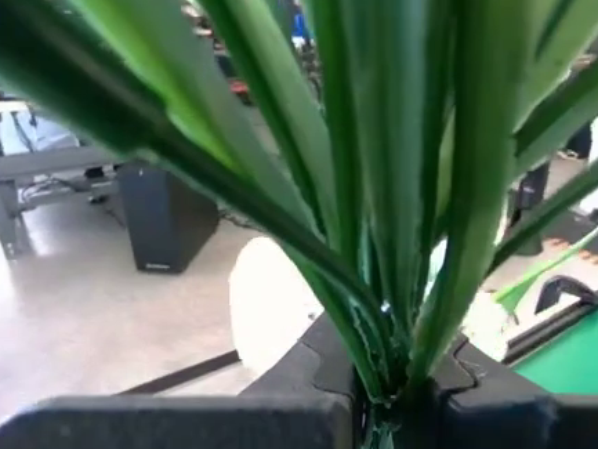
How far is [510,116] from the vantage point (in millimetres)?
56

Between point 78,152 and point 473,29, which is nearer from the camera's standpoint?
point 473,29

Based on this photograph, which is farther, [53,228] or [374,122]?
[53,228]

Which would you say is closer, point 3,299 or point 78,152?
point 3,299

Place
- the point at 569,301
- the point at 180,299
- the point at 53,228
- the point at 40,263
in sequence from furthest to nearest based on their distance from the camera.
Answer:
the point at 53,228
the point at 40,263
the point at 180,299
the point at 569,301

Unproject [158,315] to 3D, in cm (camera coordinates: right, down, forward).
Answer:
(-62.6, 40.8, 204.2)

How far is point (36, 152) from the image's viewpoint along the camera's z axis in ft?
7.908

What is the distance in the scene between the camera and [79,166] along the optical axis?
252.8cm

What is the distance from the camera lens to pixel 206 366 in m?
1.742

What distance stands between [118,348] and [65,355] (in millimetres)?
197

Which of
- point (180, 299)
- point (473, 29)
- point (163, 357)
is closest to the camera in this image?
point (473, 29)

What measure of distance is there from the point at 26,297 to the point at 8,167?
2.247 feet

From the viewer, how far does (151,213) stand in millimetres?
2205

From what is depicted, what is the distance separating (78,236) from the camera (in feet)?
8.962

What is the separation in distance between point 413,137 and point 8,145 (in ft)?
9.400

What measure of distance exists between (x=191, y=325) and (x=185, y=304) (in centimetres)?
16.3

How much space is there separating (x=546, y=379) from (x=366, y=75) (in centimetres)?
57.6

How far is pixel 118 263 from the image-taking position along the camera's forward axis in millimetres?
2460

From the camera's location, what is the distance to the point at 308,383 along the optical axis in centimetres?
6.1

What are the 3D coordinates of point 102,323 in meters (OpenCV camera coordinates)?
(-0.851, 0.434, 2.003)

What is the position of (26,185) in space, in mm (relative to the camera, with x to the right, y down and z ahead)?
(-1603, -229, 2738)

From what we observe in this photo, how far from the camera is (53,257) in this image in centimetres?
252.3
